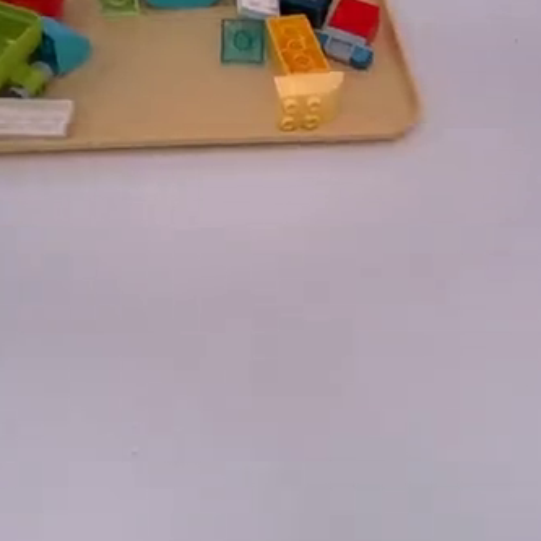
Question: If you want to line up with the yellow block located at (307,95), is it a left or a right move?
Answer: Right.

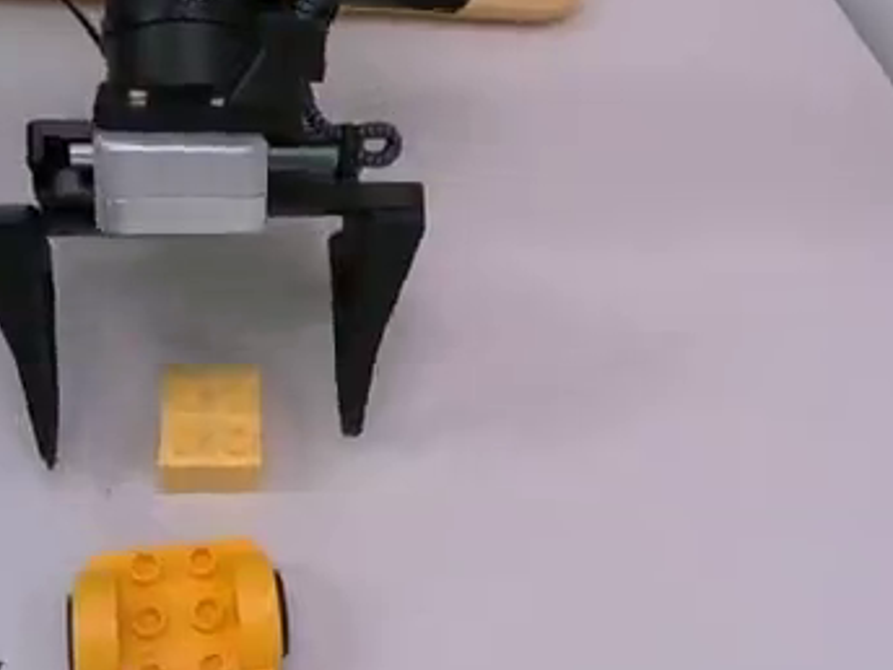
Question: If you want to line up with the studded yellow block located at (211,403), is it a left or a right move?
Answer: Left.

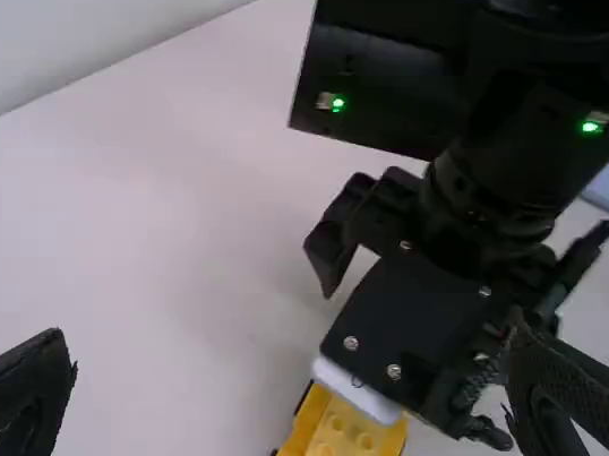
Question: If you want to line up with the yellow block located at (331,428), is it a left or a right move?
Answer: Right.

